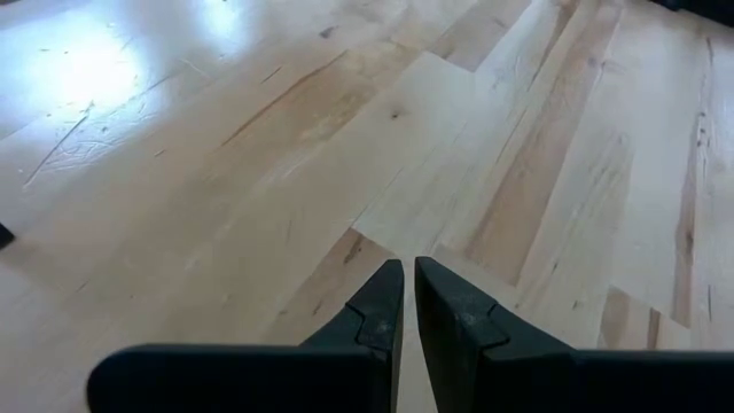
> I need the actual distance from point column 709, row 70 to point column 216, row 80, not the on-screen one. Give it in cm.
about 45.8 centimetres
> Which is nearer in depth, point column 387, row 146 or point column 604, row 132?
point column 387, row 146
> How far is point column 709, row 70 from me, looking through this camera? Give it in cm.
about 36.5 centimetres
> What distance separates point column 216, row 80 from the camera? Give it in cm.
about 24.4 centimetres
